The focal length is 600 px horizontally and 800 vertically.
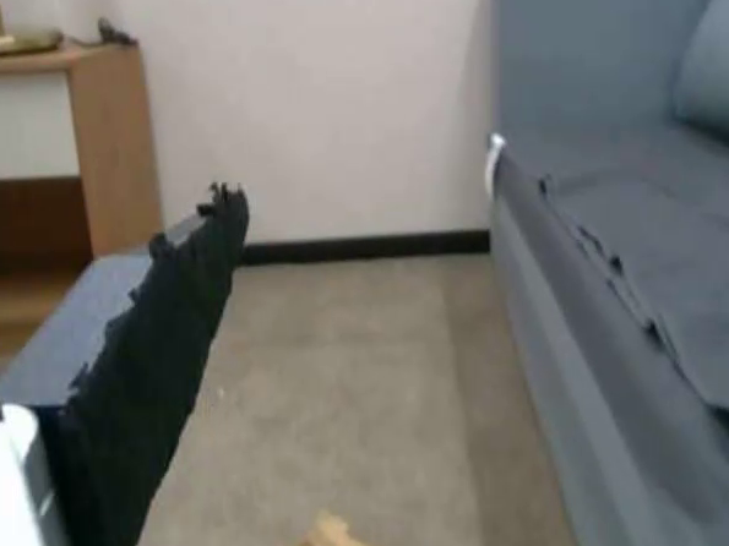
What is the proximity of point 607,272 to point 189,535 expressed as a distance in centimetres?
61.5

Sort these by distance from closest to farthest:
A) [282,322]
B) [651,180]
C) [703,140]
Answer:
[651,180], [703,140], [282,322]

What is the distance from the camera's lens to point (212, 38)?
1451 millimetres

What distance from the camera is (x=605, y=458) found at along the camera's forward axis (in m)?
0.545

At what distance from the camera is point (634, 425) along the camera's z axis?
18.75 inches

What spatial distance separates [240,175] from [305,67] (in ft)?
0.856

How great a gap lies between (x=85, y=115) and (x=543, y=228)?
893 mm

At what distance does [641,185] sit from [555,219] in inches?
6.38

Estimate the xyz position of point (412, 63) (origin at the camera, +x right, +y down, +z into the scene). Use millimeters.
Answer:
(119, -386, 1437)

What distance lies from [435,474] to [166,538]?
37.8 cm

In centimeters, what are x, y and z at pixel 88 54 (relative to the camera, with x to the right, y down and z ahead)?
(-53.0, -32.2, 121.8)

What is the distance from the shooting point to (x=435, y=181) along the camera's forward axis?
4.950ft

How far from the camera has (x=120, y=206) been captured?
52.96 inches

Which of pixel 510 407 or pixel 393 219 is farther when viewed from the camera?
pixel 393 219

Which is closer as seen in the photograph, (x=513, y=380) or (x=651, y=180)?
(x=651, y=180)

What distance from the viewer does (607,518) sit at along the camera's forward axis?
0.563 meters

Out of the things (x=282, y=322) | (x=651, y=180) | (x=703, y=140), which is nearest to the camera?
(x=651, y=180)

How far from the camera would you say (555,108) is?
1.267 meters

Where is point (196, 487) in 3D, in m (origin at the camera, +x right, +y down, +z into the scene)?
(-0.242, 0.236, 0.943)

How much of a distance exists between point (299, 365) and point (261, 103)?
1.790 feet

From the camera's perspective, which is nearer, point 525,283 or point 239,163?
point 525,283

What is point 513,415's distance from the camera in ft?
3.301

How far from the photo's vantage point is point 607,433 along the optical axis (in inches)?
21.35
